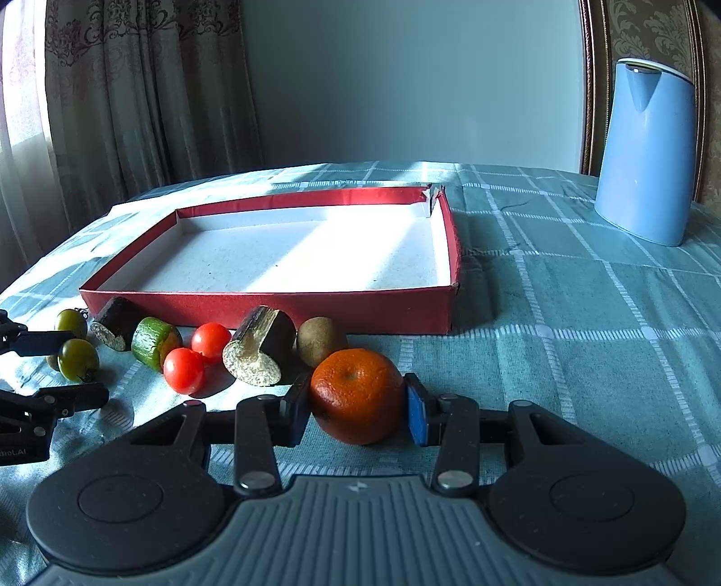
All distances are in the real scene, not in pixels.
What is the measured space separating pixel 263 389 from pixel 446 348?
0.108m

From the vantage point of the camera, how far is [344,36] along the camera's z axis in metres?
0.893

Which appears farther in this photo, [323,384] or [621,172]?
[621,172]

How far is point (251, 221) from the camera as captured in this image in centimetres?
37.0

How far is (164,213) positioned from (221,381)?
43.8 cm

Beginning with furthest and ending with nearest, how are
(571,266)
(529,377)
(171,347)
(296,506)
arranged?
(571,266) > (171,347) > (529,377) > (296,506)

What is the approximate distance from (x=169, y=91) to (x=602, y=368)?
1.236 metres

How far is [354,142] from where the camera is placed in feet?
3.663

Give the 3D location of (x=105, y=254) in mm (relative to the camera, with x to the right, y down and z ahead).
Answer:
(-359, -67, 377)

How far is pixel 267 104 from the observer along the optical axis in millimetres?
1154

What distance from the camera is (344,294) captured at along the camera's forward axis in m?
0.188

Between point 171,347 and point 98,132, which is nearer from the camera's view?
point 171,347

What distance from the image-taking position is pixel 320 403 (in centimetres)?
12.0

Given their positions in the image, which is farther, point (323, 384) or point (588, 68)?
point (588, 68)

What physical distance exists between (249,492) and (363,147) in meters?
1.209

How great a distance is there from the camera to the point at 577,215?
1.144 ft

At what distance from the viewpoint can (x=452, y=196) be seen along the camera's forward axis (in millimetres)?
405

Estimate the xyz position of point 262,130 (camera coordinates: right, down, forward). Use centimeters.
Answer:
(-39.3, -70.7, 123.0)

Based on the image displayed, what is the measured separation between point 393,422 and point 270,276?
188 mm

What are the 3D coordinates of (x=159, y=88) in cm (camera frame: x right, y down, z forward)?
(-65.0, -69.7, 79.8)

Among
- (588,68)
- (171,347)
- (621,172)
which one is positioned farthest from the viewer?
(588,68)

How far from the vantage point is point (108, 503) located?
0.040 metres

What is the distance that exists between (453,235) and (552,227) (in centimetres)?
16.9
